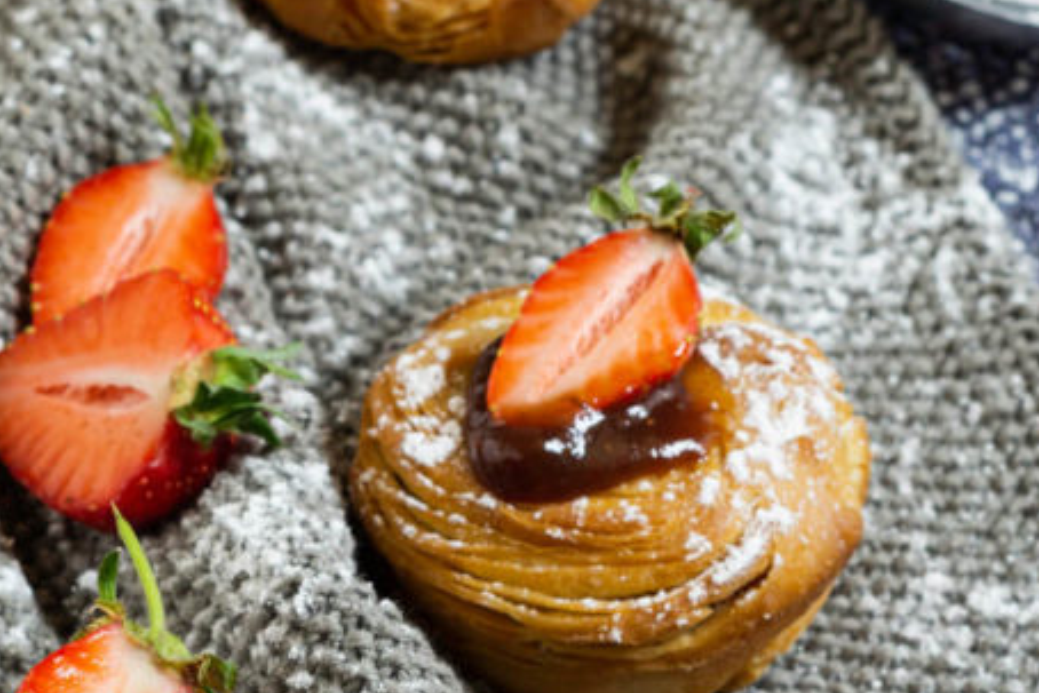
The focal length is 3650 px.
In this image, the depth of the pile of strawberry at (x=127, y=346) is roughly 22.6 inches.
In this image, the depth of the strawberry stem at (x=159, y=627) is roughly 20.0 inches.
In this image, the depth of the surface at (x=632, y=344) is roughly 21.8 inches.
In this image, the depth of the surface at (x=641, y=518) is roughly 21.8 inches.
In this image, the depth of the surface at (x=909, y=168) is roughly 25.4 inches.
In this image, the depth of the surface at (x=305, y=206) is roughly 24.4 inches.
